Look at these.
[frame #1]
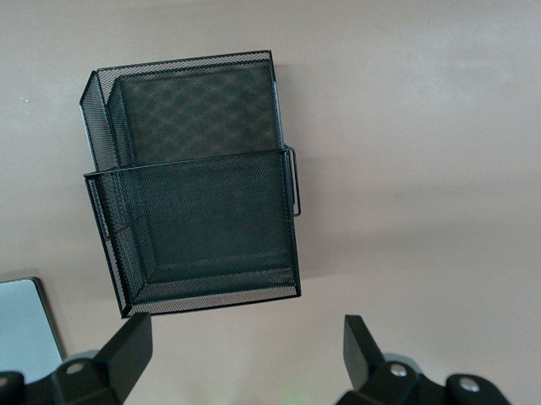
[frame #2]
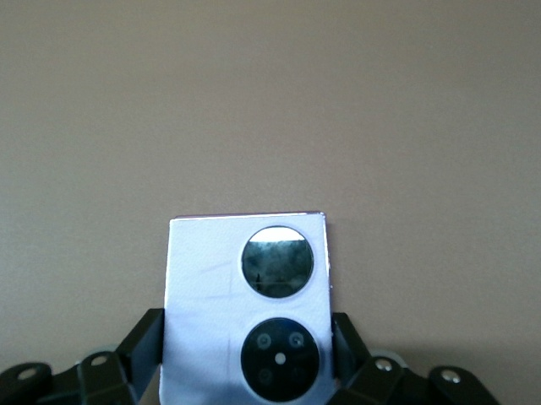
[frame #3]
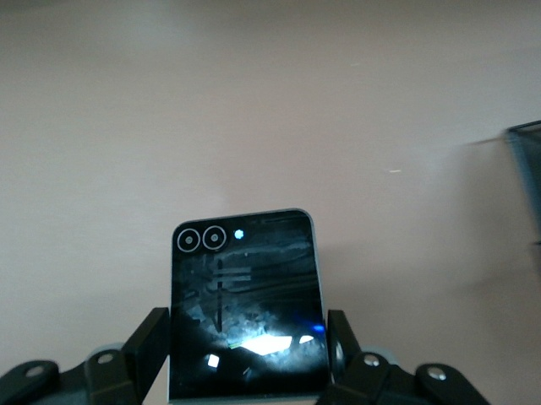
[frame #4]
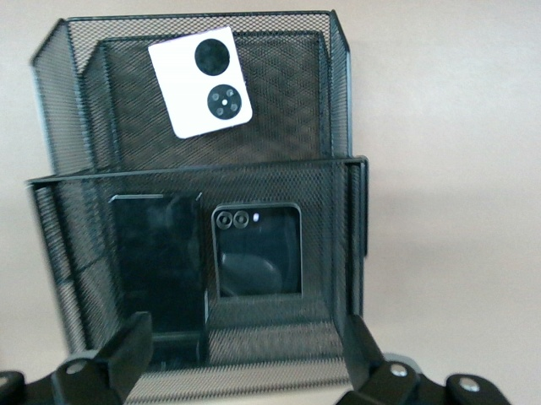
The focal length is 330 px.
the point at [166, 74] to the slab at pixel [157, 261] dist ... 165 mm
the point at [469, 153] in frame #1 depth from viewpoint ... 563 mm
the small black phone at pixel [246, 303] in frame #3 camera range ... 148 mm
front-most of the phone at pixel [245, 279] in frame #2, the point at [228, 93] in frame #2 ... The phone at pixel [245, 279] in frame #2
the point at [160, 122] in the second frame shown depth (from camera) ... 197 mm
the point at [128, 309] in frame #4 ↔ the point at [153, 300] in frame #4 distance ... 24 mm
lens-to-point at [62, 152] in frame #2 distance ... 199 mm
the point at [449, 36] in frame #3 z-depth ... 395 mm
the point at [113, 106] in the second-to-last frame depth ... 352 mm
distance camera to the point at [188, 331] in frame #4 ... 290 mm
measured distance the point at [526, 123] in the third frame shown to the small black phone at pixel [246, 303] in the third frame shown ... 415 mm
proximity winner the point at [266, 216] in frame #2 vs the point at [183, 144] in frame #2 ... The point at [266, 216] in frame #2
